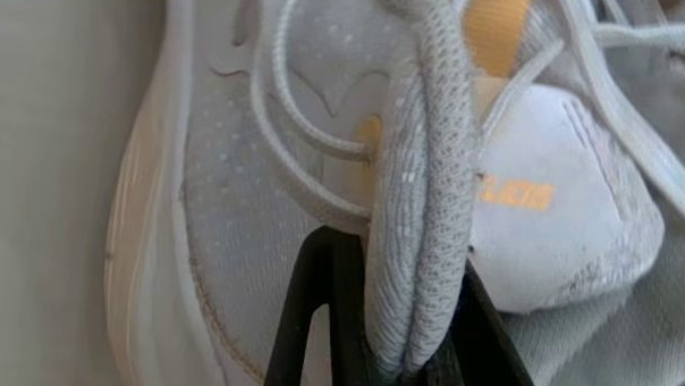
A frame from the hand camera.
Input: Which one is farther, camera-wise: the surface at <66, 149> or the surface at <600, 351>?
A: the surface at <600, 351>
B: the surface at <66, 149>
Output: B
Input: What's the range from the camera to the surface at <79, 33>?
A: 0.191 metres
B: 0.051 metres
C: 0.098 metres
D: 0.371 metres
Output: A
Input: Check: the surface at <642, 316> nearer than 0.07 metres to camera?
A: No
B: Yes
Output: A
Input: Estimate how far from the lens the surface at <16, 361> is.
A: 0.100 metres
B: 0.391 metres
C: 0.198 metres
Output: C
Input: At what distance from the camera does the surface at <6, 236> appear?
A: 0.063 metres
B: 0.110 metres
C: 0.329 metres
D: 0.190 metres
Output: D
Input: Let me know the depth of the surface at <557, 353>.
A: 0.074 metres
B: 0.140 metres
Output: B
